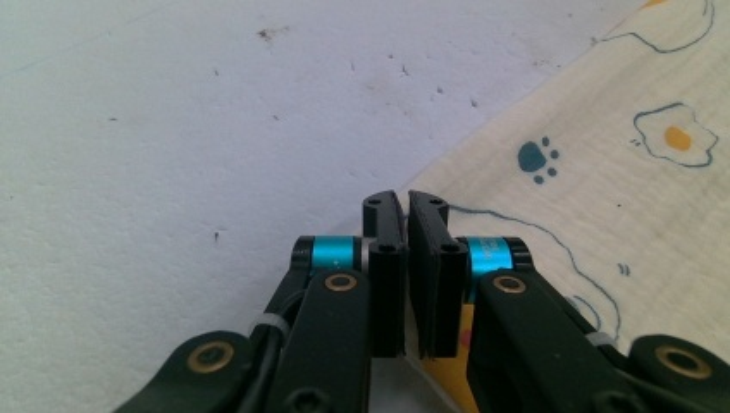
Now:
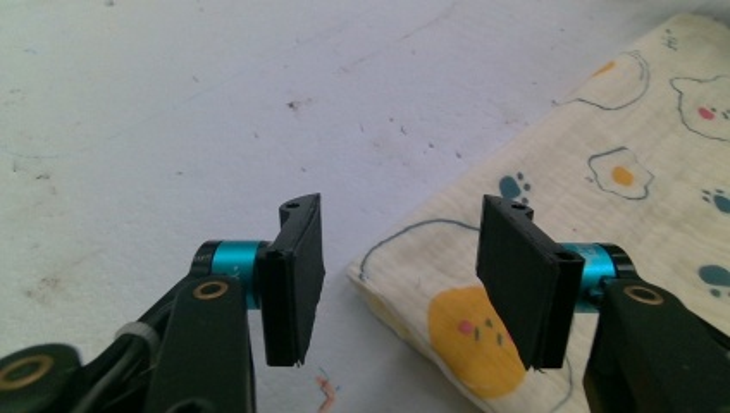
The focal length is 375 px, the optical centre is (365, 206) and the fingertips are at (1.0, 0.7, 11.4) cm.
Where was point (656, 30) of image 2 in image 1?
out of view
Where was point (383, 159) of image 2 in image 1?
[378, 106]
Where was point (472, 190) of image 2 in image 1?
[485, 160]
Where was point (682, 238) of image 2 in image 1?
out of view
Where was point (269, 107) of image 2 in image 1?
[234, 36]
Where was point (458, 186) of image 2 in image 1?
[470, 153]
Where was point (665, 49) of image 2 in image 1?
out of view
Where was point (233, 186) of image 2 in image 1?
[183, 138]
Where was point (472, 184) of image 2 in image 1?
[486, 152]
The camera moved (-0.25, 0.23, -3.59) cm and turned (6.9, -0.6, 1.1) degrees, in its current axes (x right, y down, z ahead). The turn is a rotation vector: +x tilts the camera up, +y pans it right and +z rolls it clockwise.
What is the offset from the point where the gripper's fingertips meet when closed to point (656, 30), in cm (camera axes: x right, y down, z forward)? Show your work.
Same point in image 1: out of view, so can't triangulate
Depth ≈ 24.7 cm
Right of the camera ≈ 19.4 cm
Down from the camera ≈ -11.8 cm
Offset = (right, down, depth) − fingertips = (19.4, -11.8, 24.7) − (1.0, 0.7, 11.4) = (18.4, -12.5, 13.3) cm
Between the fingers? no
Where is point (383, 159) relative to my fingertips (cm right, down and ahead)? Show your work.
Same point in image 1: (378, 106)
Lens distortion: small
With the camera's turn undone = (378, 106) rotated by (-6.9, 0.6, -1.1) degrees = (380, 153)
Shift in y = 153 − 159 = -6 px, too small to triangulate
Depth ≈ 17.9 cm
Right of the camera = (x − centre x) × depth ÷ focal length = (383 − 365) × 17.9 ÷ 375 = 0.9 cm
Down from the camera = (y − centre y) × depth ÷ focal length = (159 − 206) × 17.9 ÷ 375 = -2.2 cm
Offset = (right, down, depth) − fingertips = (0.9, -2.2, 17.9) − (1.0, 0.7, 11.4) = (-0.1, -2.9, 6.5) cm
Between the fingers? no
